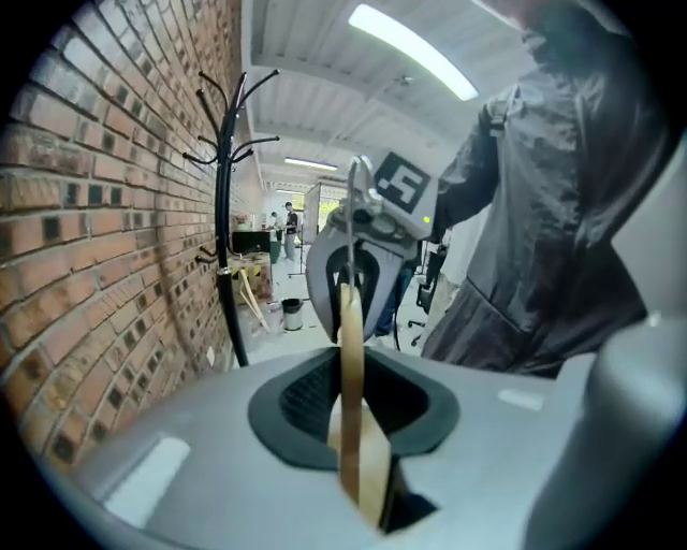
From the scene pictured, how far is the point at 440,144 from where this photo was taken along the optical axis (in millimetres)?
2141

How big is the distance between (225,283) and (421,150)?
366.5 centimetres

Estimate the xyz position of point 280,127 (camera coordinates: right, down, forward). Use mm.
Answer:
(-1139, -2550, 2156)

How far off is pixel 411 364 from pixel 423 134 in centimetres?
328.2

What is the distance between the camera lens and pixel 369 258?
0.535 feet

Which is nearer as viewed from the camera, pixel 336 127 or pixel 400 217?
pixel 400 217

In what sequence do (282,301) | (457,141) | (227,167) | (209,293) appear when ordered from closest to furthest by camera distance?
1. (227,167)
2. (209,293)
3. (282,301)
4. (457,141)

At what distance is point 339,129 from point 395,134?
3.218 ft

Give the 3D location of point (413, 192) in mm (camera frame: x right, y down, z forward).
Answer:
(63, -74, 135)

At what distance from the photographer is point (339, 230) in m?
0.154

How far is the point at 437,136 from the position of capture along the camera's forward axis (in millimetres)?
1976

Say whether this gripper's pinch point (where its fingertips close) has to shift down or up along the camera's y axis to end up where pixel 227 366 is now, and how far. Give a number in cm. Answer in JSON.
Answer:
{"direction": "down", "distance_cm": 69.1}

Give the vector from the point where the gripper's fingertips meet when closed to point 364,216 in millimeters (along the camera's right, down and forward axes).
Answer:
(10, -107, 40)

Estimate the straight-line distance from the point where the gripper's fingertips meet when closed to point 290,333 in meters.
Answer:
1.650

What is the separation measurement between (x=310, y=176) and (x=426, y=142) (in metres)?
2.658

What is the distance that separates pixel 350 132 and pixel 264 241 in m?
2.500

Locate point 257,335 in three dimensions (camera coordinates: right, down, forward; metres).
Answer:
(-0.827, 0.595, 1.344)

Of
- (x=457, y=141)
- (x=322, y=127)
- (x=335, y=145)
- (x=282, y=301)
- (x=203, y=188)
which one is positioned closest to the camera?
(x=203, y=188)

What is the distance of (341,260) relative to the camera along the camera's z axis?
0.164 m

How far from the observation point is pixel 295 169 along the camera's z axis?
3.394 meters

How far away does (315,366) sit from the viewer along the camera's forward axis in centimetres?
7.7

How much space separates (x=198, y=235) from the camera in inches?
27.91

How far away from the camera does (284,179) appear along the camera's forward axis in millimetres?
3420

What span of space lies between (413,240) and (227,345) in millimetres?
1570

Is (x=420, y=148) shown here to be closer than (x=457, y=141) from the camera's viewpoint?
No

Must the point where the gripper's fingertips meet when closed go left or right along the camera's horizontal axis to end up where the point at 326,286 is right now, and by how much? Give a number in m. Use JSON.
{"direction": "left", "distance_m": 0.025}
